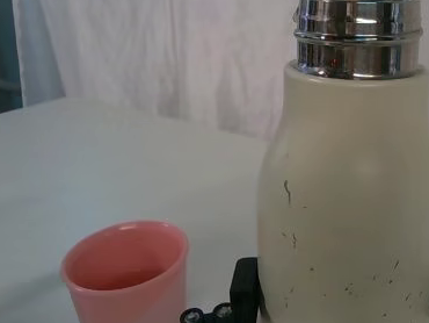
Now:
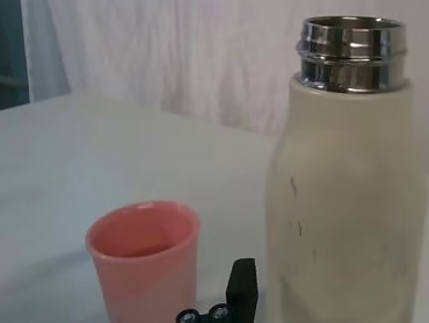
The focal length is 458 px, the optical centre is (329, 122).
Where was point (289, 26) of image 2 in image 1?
[287, 24]
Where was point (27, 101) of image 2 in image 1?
[20, 106]
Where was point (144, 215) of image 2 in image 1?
[129, 237]
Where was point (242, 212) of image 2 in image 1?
[239, 224]
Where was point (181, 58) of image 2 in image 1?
[177, 60]
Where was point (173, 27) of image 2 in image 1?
[168, 28]
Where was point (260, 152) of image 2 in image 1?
[258, 159]
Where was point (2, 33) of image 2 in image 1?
out of view
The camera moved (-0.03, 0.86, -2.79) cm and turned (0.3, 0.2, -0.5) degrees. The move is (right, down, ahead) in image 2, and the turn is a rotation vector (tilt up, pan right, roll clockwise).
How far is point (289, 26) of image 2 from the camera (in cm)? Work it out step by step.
Match in image 1: (287, 24)
Lens distortion: small
With the camera's turn undone = (287, 24) rotated by (-0.3, -0.2, 0.5) degrees = (286, 26)
Parallax in x = 286 - 289 = -3 px, too small to triangulate
Depth ≈ 68.1 cm
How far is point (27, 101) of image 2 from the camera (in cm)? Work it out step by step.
Match in image 1: (20, 106)
Lens distortion: too large to triangulate
Depth ≈ 118.1 cm
